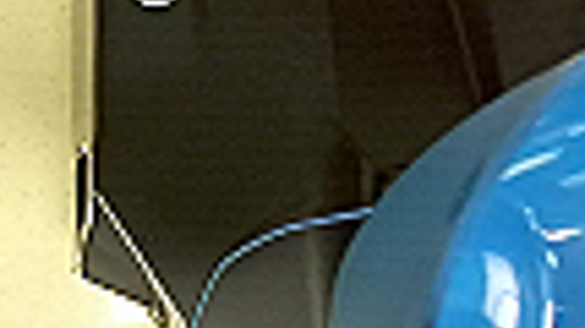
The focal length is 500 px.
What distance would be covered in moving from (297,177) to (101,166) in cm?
17.0

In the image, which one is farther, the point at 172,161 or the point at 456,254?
the point at 172,161

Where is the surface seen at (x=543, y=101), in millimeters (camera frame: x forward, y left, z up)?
(137, -65, 16)

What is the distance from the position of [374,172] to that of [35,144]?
0.495 meters

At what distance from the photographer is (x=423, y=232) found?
0.142m

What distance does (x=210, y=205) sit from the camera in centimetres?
41.9

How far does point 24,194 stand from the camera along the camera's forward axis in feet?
2.182

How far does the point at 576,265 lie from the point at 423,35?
1.457 ft

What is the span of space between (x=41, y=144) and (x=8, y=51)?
0.142m

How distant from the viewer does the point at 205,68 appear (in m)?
0.445

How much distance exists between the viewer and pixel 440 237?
13.3 cm

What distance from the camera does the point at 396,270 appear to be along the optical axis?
5.74 inches

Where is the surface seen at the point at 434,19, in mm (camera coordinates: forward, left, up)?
(593, -162, 168)

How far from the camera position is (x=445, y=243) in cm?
13.0

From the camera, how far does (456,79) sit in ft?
1.898

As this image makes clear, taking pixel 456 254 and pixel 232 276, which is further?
pixel 232 276

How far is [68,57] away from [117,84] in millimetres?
335

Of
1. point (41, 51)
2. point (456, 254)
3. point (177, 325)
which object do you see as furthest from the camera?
point (41, 51)

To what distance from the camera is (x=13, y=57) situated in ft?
2.189

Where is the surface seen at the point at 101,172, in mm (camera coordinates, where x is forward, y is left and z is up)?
(400, 160, -7)

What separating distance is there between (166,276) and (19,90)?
0.442 metres

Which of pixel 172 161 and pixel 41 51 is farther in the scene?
pixel 41 51

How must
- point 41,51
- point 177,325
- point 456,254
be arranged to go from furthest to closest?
point 41,51
point 177,325
point 456,254
